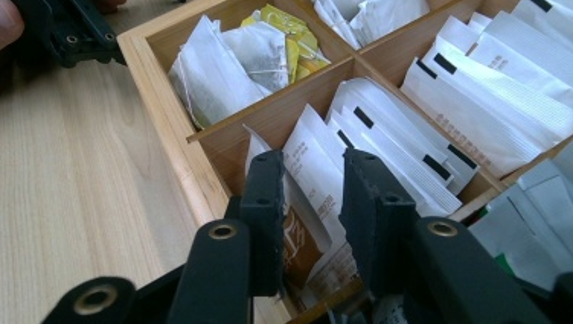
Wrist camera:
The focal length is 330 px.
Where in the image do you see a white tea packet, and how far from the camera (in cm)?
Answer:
(310, 171), 13.0 centimeters
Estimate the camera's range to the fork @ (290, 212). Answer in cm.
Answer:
not in this picture
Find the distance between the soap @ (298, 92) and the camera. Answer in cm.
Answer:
not in the image
